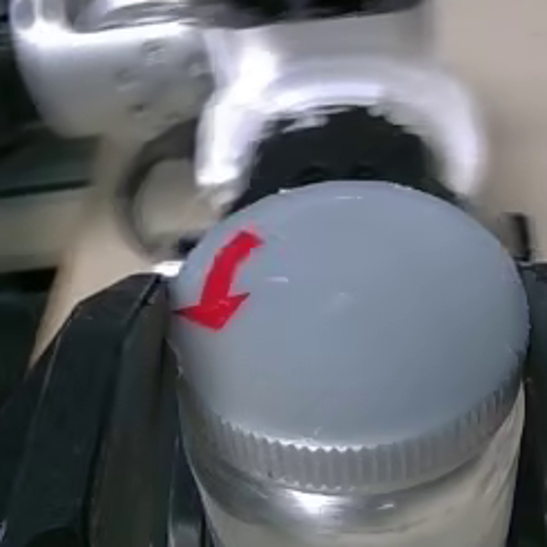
Prompt: Planning a pinch grasp on the round grey cap at pixel (353, 315): how wide is it (cm)?
Response: ~4.8 cm

Prompt: please estimate depth for the round grey cap at pixel (353, 315)
Give it in cm.
Response: ~11.9 cm

